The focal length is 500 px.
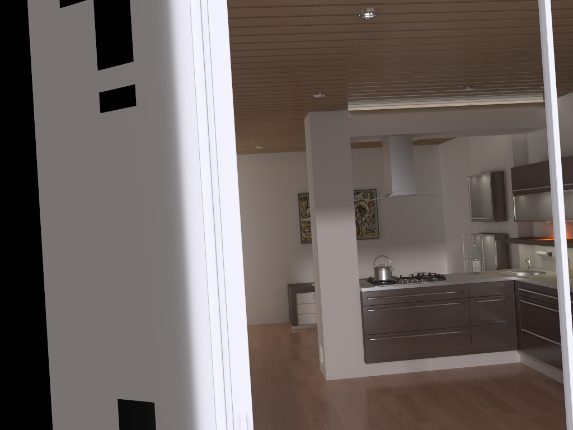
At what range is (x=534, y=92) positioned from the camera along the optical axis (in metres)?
4.74

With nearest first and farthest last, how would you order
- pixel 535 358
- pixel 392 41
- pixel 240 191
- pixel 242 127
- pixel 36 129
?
1. pixel 36 129
2. pixel 392 41
3. pixel 535 358
4. pixel 242 127
5. pixel 240 191

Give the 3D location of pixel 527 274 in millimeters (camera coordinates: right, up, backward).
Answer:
(2651, -648, -5449)

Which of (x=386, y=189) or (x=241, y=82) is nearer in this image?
(x=241, y=82)

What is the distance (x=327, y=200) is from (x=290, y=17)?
8.44 ft

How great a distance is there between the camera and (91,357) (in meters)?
1.44

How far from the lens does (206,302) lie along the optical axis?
147cm

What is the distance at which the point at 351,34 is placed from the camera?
2.93 meters

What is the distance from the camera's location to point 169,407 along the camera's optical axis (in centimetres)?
146

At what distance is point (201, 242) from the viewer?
1472 millimetres

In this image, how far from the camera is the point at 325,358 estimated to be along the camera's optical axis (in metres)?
4.98

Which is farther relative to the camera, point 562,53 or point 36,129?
point 562,53

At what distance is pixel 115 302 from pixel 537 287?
4336 millimetres

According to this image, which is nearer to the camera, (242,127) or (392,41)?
(392,41)

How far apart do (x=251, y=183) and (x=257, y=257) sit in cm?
117

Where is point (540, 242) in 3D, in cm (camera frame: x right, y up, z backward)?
(257, -27, -502)

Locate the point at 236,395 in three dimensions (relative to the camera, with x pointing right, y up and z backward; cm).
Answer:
(-15, -55, -150)

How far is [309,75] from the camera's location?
12.2ft

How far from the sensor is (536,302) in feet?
15.4

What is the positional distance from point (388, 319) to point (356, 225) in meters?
3.16

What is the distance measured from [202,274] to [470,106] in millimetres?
4484

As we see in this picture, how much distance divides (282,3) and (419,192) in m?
6.11

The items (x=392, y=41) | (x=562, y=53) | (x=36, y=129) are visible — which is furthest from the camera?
(x=562, y=53)
